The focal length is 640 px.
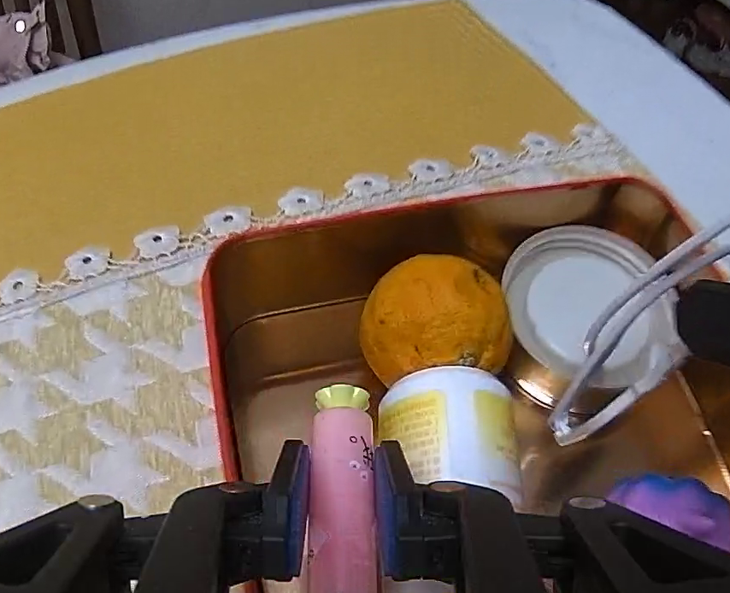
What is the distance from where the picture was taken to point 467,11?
438mm

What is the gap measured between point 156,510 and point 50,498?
0.147 feet

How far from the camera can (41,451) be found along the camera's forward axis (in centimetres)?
23.0

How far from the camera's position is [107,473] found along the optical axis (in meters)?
0.23

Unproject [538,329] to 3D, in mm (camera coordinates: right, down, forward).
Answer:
(67, 13, 240)

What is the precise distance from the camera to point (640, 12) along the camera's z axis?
2.01m

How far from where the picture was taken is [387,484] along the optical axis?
0.12 metres

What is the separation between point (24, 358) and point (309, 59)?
9.94 inches

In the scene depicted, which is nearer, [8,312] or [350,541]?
[350,541]

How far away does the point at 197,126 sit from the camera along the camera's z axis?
347 millimetres

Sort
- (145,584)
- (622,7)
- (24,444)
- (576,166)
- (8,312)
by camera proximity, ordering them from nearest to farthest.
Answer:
1. (145,584)
2. (24,444)
3. (8,312)
4. (576,166)
5. (622,7)

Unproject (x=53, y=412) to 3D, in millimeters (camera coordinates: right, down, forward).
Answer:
(-129, 48, 241)

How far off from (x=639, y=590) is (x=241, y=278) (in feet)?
0.62

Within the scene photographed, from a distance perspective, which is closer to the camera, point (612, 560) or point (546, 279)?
point (612, 560)

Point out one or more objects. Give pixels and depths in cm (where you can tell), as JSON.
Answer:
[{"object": "pink tube", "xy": [343, 530], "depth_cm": 14.2}, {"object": "yellow-and-white bottle", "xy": [450, 427], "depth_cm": 18.9}, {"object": "sunglasses", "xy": [625, 350]}, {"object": "round white lid", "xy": [569, 290], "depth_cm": 25.2}, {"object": "red tin", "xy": [434, 211], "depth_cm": 23.2}]

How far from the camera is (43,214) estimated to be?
30.4 cm

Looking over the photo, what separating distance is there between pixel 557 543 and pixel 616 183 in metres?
0.19

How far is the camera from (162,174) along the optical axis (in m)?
0.32
